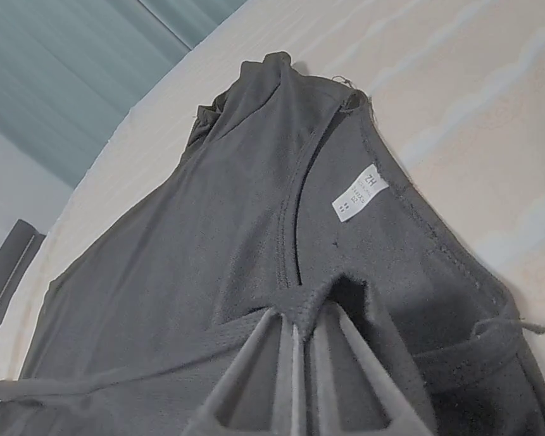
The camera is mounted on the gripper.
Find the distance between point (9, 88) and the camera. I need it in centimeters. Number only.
175.2
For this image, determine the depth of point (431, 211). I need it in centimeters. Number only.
13.7
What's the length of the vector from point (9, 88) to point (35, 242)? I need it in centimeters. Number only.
106.2
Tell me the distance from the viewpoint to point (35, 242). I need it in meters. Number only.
2.084
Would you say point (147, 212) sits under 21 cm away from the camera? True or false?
false
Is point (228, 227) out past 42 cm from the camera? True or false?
false
